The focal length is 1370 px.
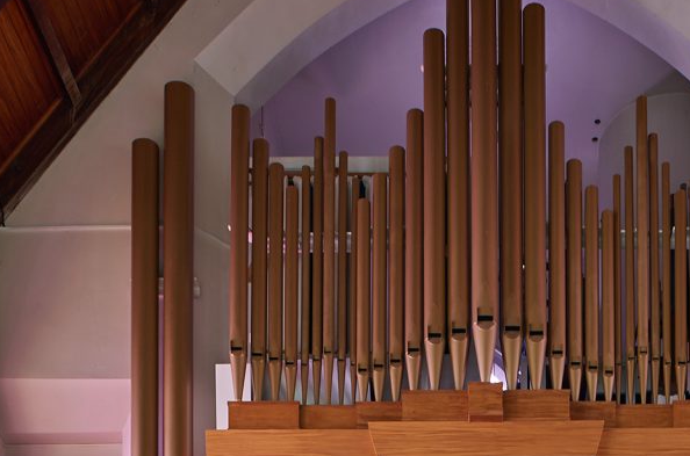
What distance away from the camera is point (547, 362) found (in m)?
7.17

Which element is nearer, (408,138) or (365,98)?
(408,138)

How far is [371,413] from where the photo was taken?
695cm

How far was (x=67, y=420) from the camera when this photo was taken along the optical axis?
7.57 meters

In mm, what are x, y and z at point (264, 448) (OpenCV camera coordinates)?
(-407, 1112, 6917)

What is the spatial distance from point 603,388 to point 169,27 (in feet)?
10.4

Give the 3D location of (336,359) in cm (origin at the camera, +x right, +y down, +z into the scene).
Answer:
(-5, 69, 724)

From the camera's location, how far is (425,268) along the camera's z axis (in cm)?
711

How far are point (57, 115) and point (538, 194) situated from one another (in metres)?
2.68

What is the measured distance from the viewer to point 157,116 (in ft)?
25.6

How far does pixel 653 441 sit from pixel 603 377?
0.42m

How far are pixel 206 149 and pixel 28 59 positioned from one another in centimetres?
111

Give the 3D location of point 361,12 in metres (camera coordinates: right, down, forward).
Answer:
(0.10, -1.31, 8.39)

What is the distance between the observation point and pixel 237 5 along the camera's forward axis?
794cm

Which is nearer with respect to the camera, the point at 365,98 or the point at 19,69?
the point at 19,69

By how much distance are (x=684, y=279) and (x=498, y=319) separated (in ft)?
3.33

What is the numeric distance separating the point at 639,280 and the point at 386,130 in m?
3.49

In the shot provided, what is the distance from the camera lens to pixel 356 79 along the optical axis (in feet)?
32.6

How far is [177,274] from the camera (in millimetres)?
7331

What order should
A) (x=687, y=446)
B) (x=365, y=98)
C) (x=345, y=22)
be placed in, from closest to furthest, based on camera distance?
(x=687, y=446) → (x=345, y=22) → (x=365, y=98)

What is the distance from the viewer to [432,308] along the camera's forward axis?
7.03 m

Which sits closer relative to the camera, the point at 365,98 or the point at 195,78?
the point at 195,78

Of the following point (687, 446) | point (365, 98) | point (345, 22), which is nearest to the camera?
point (687, 446)
